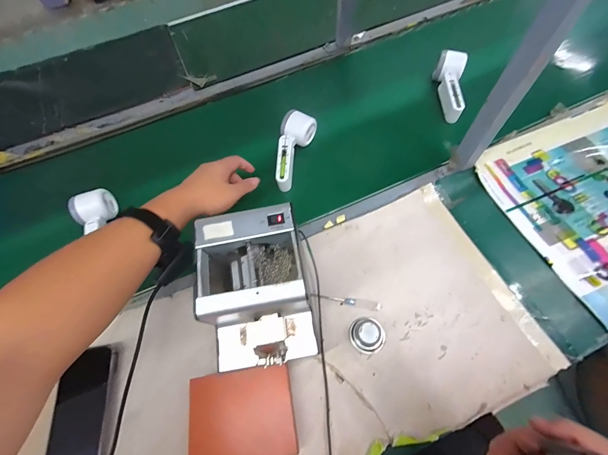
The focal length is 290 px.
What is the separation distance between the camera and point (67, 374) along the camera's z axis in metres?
0.421

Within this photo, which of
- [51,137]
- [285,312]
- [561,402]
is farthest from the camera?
[561,402]

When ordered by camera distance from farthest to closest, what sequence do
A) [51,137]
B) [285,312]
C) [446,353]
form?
[51,137], [446,353], [285,312]

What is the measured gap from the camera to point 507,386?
38.1 centimetres

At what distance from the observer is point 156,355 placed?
0.444 metres

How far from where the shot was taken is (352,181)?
636 mm

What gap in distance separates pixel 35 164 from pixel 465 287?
3.032 feet

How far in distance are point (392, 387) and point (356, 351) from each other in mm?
64

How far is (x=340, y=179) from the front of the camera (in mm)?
634

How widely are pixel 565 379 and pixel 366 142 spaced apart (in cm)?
114.3

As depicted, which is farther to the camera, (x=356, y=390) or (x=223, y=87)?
(x=223, y=87)

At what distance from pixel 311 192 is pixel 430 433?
0.434m

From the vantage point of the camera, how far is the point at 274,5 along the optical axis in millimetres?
908

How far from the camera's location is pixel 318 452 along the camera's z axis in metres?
0.366

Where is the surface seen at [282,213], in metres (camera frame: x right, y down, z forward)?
(-0.026, -0.017, 0.351)

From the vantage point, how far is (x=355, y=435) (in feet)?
1.216

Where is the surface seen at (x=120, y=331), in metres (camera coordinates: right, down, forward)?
(-0.288, 0.164, 0.454)

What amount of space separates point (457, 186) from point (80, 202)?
68.0 centimetres

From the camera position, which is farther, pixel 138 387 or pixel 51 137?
pixel 51 137

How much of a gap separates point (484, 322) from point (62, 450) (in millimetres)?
628

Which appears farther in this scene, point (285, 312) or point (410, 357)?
point (410, 357)

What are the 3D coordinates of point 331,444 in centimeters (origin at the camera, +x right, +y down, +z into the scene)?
(3.5, 27.8, 36.9)

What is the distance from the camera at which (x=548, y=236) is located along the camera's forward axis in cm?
47.7
